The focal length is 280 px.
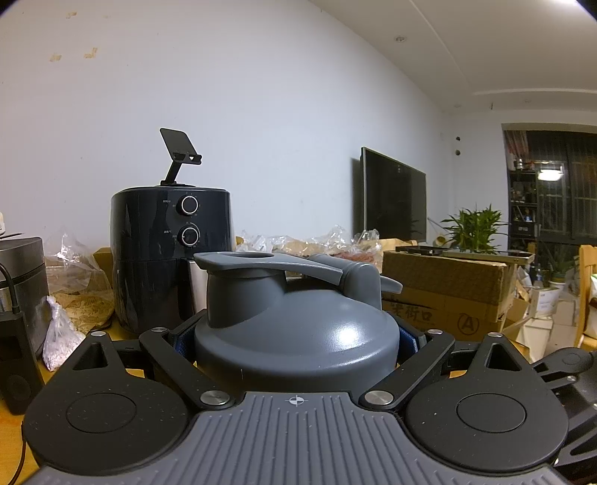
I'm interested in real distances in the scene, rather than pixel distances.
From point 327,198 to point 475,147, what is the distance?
2.413 meters

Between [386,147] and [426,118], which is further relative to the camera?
[426,118]

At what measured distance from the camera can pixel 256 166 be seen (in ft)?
3.700

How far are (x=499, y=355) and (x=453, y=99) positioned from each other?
3.220 metres

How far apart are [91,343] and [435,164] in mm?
2915

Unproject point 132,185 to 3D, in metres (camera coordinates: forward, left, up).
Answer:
(0.792, 0.547, 0.221)

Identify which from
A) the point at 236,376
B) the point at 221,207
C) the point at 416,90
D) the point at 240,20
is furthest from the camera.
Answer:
the point at 416,90

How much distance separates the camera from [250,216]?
1.130m

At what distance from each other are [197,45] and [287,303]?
47.96 inches

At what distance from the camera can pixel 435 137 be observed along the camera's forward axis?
7.989ft

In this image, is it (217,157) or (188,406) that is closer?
(188,406)

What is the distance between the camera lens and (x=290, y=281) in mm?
108

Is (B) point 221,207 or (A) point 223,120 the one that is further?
(A) point 223,120

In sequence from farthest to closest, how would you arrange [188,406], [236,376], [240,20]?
1. [240,20]
2. [236,376]
3. [188,406]

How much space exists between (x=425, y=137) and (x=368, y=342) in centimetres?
272.4

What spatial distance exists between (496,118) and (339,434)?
3620 mm

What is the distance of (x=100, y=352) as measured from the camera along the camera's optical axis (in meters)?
0.080

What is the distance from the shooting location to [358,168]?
1586mm

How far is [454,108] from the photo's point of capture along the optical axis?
2.481 meters

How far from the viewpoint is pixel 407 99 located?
200.6 centimetres

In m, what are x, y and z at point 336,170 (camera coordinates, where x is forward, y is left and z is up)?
(1.462, -0.220, 0.444)

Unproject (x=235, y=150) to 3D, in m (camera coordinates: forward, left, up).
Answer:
(1.048, 0.245, 0.407)

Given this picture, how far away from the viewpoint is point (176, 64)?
816mm
